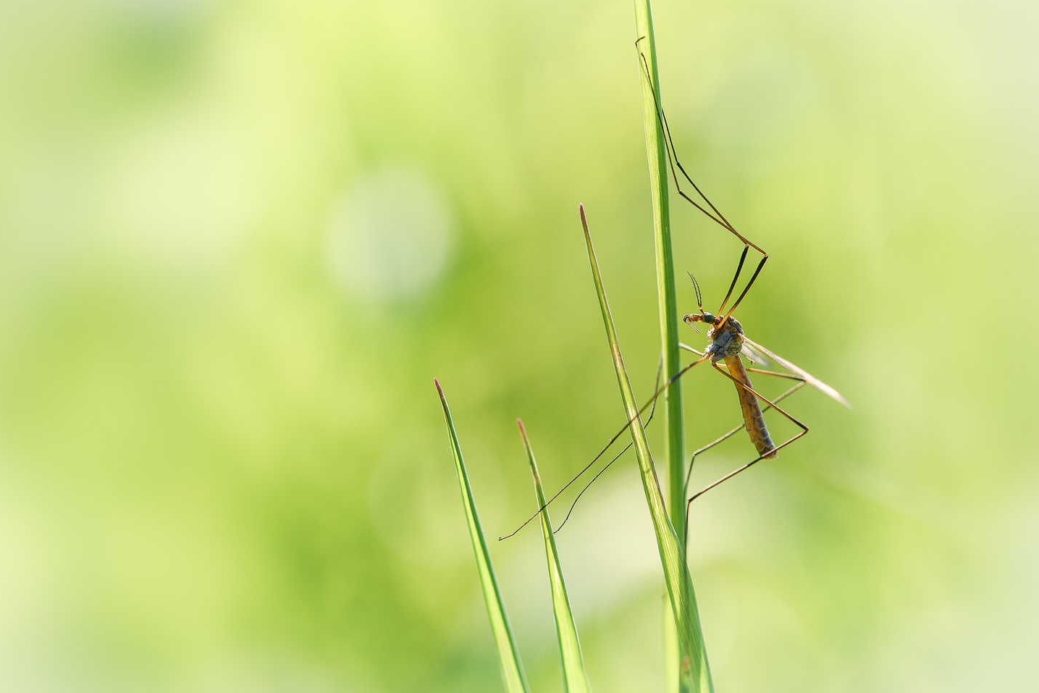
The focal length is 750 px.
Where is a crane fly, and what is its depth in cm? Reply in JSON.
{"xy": [716, 350], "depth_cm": 7.6}
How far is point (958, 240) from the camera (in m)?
0.088
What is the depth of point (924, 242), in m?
0.088
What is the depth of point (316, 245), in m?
0.082
